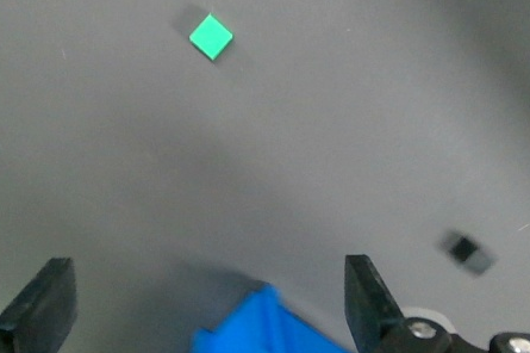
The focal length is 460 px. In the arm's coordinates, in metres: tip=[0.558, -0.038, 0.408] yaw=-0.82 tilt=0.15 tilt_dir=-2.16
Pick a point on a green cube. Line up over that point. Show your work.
Green cube: pixel (211, 36)
Where the gripper would land: (220, 84)
Gap right in the picture ≈ -0.008 m
Gap up in the picture ≈ 0.060 m
Picture right, in the arm's axes = (cos(yaw), sin(yaw)) = (cos(-0.82), sin(-0.82)) = (0.682, -0.731)
Picture up, in the arm's axes = (-sin(yaw), cos(yaw)) = (0.731, 0.682)
Move = gap right * picture right + gap up * picture up = -0.008 * (0.682, -0.731) + 0.060 * (0.731, 0.682) = (0.038, 0.047) m
Target = tip + move = (0.558, -0.038) + (0.038, 0.047) = (0.596, 0.009) m
Length of the move = sqrt(0.038^2 + 0.047^2) = 0.060 m
Already lined up (within 0.02 m)? 0.060 >= 0.02, so no
